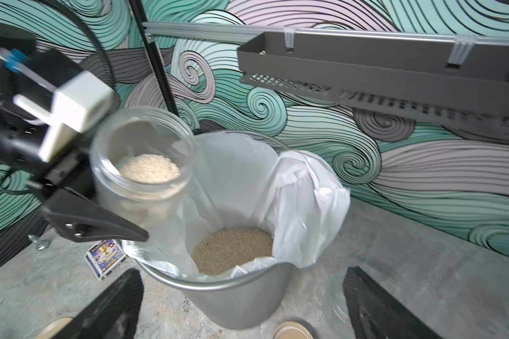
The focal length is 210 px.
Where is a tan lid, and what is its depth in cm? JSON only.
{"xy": [292, 337], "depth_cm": 40.1}
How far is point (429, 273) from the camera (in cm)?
46.0
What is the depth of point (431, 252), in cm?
49.2
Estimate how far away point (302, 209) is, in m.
0.263
